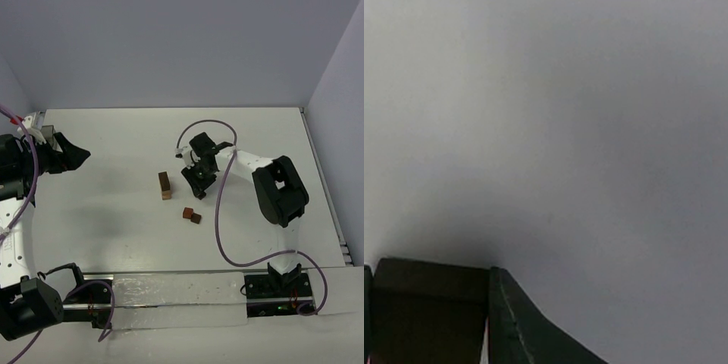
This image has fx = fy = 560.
> Depth check: which is nearer the camera, point column 508, row 340 or the dark brown cube at column 427, row 327?
point column 508, row 340
> Using depth, how far is point column 373, row 236 from the dark brown cube at column 427, row 327?
1 inch
> What is the true 3D distance from point column 458, row 160 to point column 709, row 306?
3 inches
> Estimate the distance from the camera to point column 458, row 160.
5 inches
> What depth would a depth sensor at the camera report for point column 634, row 256?
6 inches
> So how far is point column 426, row 39 from point column 508, row 340?
3 inches
> Is the distance from the camera to point column 373, row 236 smaller than the distance from the camera to point column 426, row 39?
no
> Does point column 446, row 111 sit beyond the 9.8 inches mark from the camera?
no
